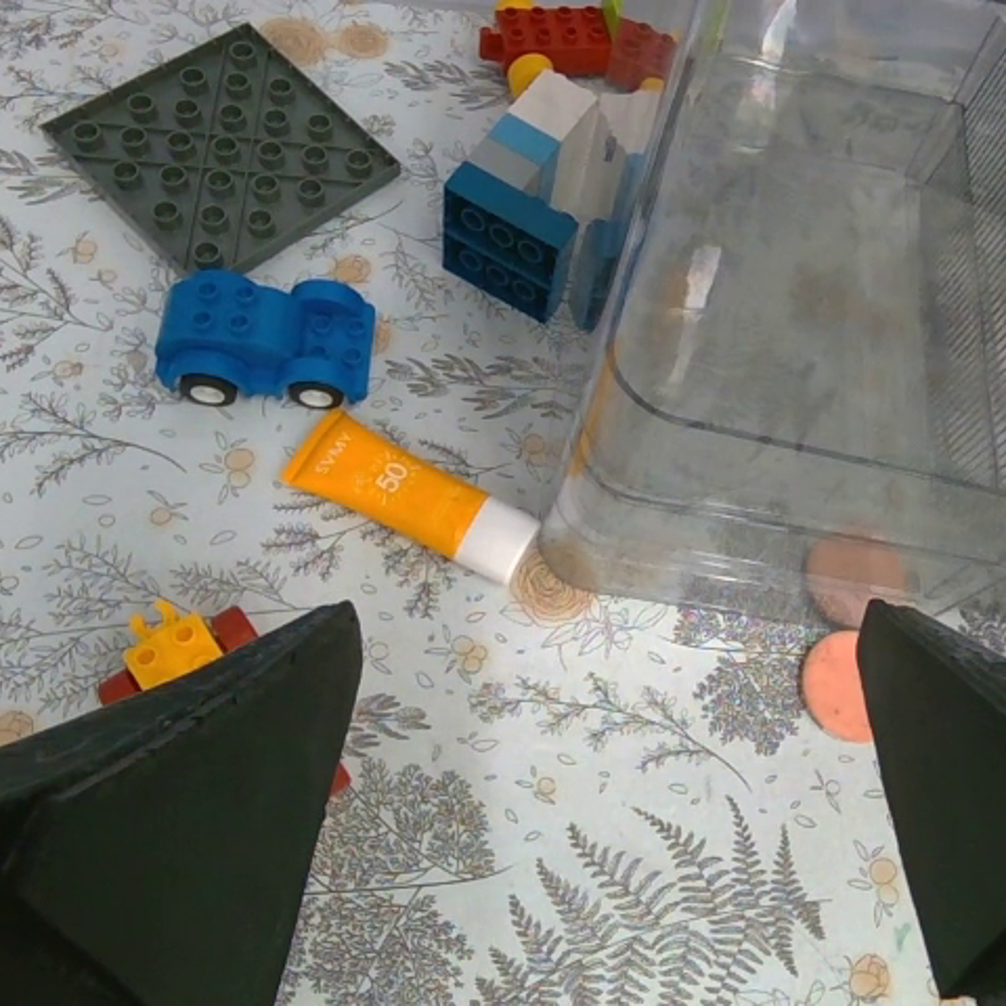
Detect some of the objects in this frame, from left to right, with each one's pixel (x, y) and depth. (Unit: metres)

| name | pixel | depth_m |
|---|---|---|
| blue toy car | [223, 336] | 0.399 |
| gray plastic block | [225, 154] | 0.467 |
| orange sunscreen tube | [344, 462] | 0.408 |
| gray plastic block | [497, 160] | 0.432 |
| blue toy brick | [499, 239] | 0.433 |
| blue toy brick | [518, 135] | 0.441 |
| pink round disc | [830, 684] | 0.426 |
| pink round disc | [843, 575] | 0.373 |

